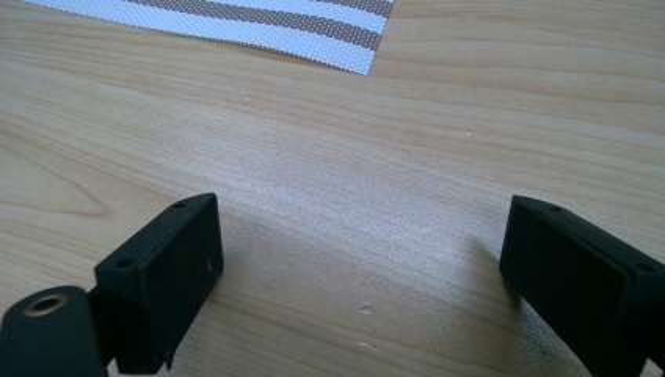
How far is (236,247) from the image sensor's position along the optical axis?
0.347 ft

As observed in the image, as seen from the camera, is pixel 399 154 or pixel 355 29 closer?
pixel 399 154

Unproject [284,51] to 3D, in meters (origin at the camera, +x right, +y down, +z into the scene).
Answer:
(-0.020, -0.058, 0.145)

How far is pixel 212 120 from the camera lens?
5.07 inches

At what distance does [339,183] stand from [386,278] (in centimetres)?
3.5

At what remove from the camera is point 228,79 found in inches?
5.45

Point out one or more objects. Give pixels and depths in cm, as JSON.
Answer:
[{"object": "table", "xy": [392, 150], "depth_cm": 12.3}]

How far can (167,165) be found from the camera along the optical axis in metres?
0.119

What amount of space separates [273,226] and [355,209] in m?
0.027

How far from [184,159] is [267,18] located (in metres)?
0.079

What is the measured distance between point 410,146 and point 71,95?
134 millimetres

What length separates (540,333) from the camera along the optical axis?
94 millimetres

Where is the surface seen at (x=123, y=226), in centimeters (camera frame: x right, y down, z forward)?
(-6.7, 1.2, 10.9)

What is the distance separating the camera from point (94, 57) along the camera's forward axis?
144 mm

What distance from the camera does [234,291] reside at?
0.100 meters

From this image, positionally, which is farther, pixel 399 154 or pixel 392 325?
pixel 399 154

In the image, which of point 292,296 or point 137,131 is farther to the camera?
point 137,131

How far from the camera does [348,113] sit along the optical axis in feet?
0.427
